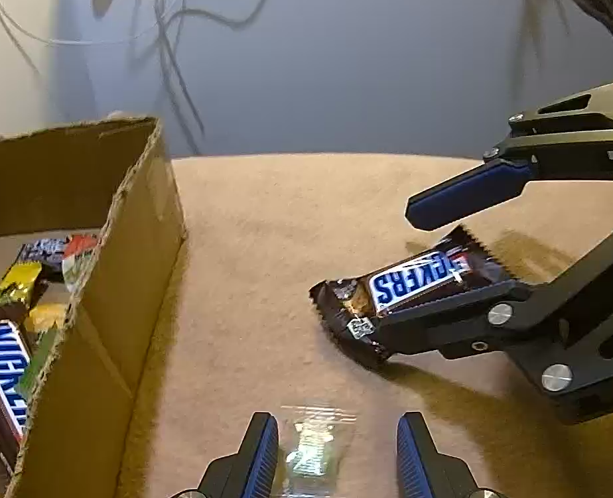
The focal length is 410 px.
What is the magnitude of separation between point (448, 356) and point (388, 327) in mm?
22

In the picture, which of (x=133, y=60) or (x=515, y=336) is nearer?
(x=515, y=336)

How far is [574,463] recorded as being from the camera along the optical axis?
11.7 cm

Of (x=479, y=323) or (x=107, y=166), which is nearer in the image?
(x=479, y=323)

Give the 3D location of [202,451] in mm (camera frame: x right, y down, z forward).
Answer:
(-38, 68, 125)

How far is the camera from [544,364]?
83mm

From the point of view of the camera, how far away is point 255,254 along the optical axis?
7.64 inches

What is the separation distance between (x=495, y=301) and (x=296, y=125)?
0.608 m

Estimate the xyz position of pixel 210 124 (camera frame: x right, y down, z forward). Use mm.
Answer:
(-163, -215, 658)

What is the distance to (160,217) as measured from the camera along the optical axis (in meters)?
0.167

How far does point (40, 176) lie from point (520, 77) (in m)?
0.702

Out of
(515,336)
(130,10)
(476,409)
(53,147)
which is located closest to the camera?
(515,336)

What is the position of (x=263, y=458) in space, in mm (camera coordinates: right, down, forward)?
(-12, 52, 92)

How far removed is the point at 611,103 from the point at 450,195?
3.21 inches

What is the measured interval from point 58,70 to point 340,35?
42.1 cm

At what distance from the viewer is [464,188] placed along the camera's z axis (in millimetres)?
161

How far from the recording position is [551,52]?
0.556 meters

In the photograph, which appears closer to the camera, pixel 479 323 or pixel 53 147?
pixel 479 323

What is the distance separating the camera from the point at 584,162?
123 millimetres

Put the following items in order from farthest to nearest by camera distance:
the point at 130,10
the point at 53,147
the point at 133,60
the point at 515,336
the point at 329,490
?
the point at 133,60 → the point at 130,10 → the point at 53,147 → the point at 329,490 → the point at 515,336

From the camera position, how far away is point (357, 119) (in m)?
0.662

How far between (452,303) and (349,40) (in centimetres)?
56.6

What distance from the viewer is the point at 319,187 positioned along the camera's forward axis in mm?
234
